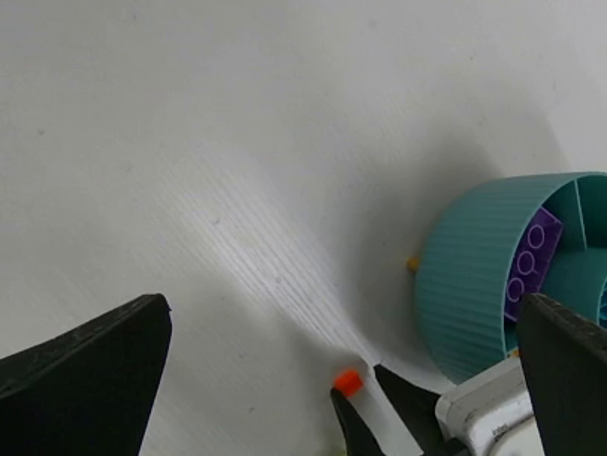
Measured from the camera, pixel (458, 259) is 31.8 cm away.
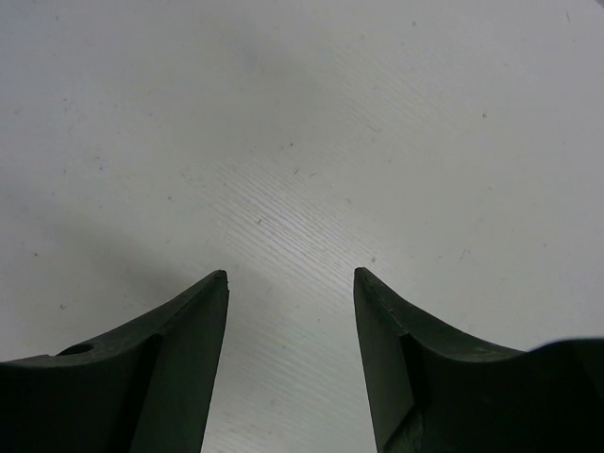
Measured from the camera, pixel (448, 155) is 29.3 cm away.
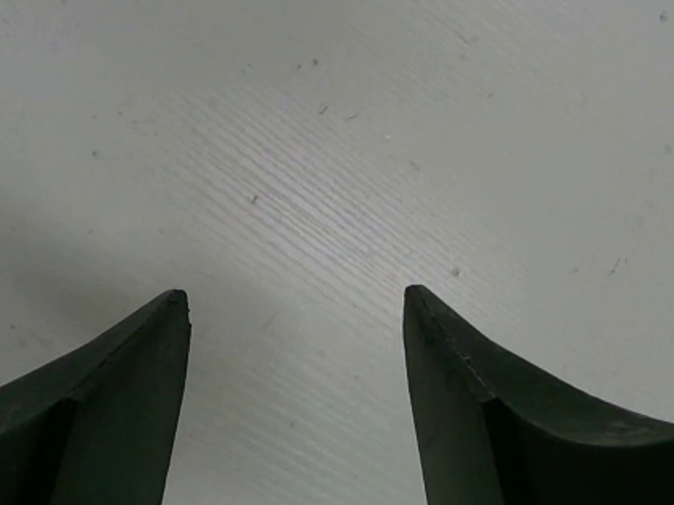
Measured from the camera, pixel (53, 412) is 7.9 cm away.
